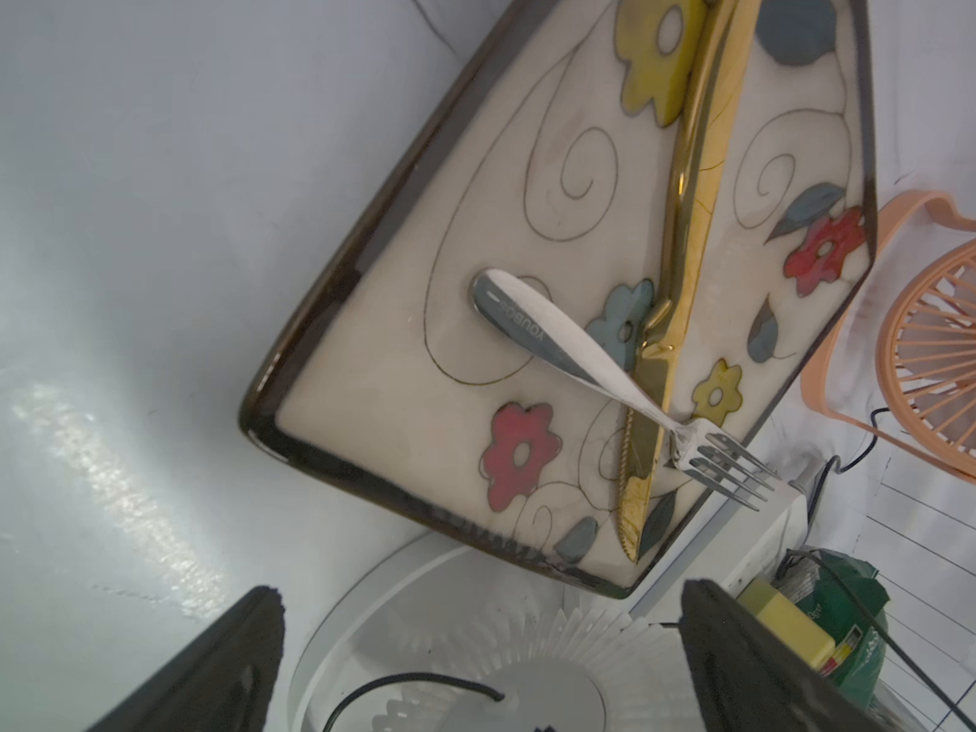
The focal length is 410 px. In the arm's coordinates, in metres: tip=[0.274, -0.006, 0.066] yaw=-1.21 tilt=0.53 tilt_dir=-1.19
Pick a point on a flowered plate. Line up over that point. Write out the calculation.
Flowered plate: at (395, 400)
Where the gripper would land: (395, 494)
Gap right in the image ≈ 0.002 m
Gap up in the image ≈ 0.029 m
Image right, in the arm's axes = (cos(yaw), sin(yaw)) = (cos(-1.21), sin(-1.21)) = (0.353, -0.936)
Image up, in the arm's axes = (-sin(yaw), cos(yaw)) = (0.936, 0.353)
Move = gap right * image right + gap up * image up = 0.002 * (0.353, -0.936) + 0.029 * (0.936, 0.353) = (0.028, 0.008) m
New position = tip + move = (0.274, -0.006) + (0.028, 0.008) = (0.302, 0.002) m
Distance to move = sqrt(0.028^2 + 0.008^2) = 0.029 m
Lined up to begin with (within 0.02 m)? 0.029 >= 0.02, so no
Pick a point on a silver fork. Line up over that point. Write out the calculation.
Silver fork: at (706, 451)
Where the gripper would land: (395, 494)
Gap right in the image ≈ 0.153 m
Gap up in the image ≈ -0.036 m (measured in the arm's xy plane; from this camera angle, the point appears above the landing spot)
Image right, in the arm's axes = (cos(yaw), sin(yaw)) = (cos(-1.21), sin(-1.21)) = (0.353, -0.936)
Image up, in the arm's axes = (-sin(yaw), cos(yaw)) = (0.936, 0.353)
Move = gap right * image right + gap up * image up = 0.153 * (0.353, -0.936) + (-0.036) * (0.936, 0.353) = (0.020, -0.156) m
New position = tip + move = (0.274, -0.006) + (0.020, -0.156) = (0.294, -0.162) m
Distance to move = sqrt(0.020^2 + (-0.156)^2) = 0.157 m
Lined up to begin with (within 0.02 m)? 0.157 >= 0.02, so no
